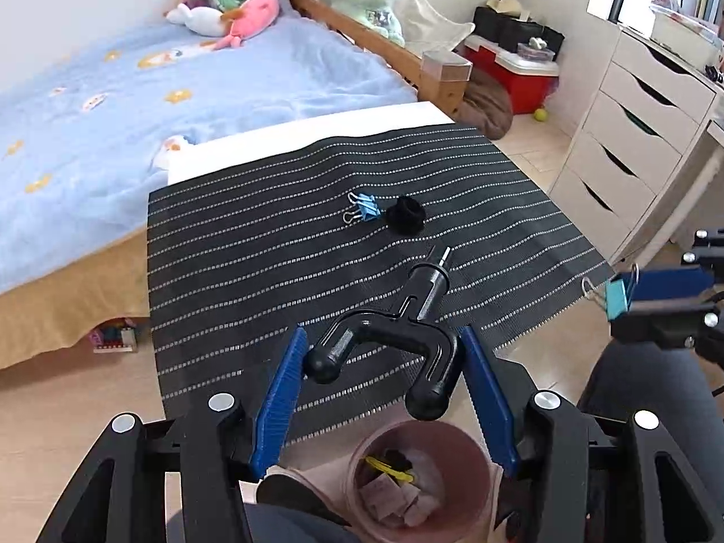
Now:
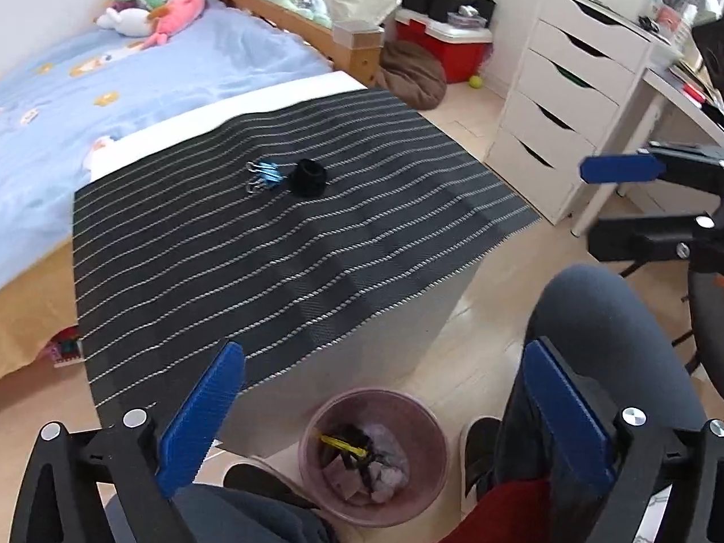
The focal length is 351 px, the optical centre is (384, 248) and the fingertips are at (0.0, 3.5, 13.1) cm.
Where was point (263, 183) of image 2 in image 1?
[360, 215]
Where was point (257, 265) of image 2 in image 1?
[355, 299]
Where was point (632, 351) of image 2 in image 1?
[680, 403]
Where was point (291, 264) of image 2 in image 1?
[388, 301]
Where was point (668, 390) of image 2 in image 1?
[708, 445]
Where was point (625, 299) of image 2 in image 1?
[683, 361]
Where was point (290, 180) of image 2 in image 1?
[389, 215]
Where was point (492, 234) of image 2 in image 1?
[573, 289]
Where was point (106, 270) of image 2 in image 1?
[187, 281]
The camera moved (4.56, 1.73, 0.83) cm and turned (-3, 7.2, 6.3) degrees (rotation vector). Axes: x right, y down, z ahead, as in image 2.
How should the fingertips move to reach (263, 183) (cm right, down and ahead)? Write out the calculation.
Same point in image 1: (360, 215)
Lens distortion: too large to triangulate
Depth ~ 30.6 cm
Right of the camera ~ -11.2 cm
Down from the camera ~ -6.0 cm
Offset = (right, down, depth) - fingertips = (-11.2, -6.0, 30.6) - (0.0, 3.5, 13.1) = (-11.2, -9.5, 17.5) cm
Between the fingers? no
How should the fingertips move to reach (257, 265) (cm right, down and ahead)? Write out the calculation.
Same point in image 1: (355, 299)
Lens distortion: too large to triangulate
Depth ~ 25.9 cm
Right of the camera ~ -9.8 cm
Down from the camera ~ 1.3 cm
Offset = (right, down, depth) - fingertips = (-9.8, 1.3, 25.9) - (0.0, 3.5, 13.1) = (-9.8, -2.2, 12.8) cm
Between the fingers? no
